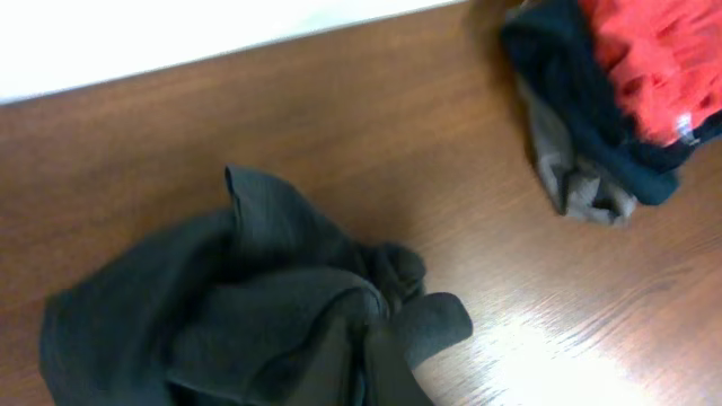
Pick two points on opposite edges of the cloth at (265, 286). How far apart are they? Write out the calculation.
Physical size ≈ 27.2 cm
Edges: (76, 286), (422, 286)
Size in pixels = 422 - 76 = 346 px
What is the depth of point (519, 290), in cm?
38.2
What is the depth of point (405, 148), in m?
0.38
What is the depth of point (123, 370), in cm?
23.6
